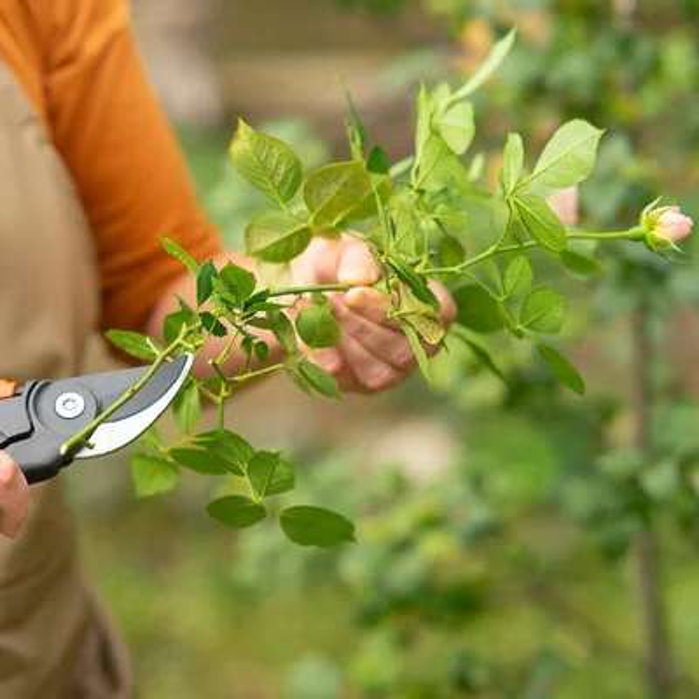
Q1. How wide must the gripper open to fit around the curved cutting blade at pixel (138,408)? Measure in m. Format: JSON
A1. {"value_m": 0.022}

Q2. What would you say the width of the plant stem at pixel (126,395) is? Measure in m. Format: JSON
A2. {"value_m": 0.003}

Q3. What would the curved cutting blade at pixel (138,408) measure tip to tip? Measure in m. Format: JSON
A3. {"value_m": 0.073}

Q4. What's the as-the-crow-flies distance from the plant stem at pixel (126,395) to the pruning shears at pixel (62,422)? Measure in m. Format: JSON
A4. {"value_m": 0.039}

